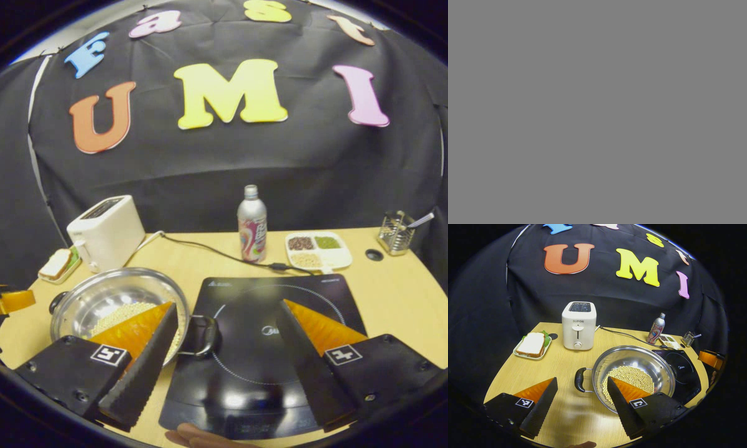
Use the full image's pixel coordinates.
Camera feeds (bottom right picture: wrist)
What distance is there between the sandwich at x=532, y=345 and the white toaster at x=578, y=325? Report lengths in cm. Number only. 19.1
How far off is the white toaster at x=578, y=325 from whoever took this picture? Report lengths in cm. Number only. 31.8
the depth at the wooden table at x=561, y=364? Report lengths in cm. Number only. 30.5
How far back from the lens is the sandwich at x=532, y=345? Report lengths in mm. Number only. 305
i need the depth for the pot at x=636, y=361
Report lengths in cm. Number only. 32.8
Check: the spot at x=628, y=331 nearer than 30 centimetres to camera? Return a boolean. false
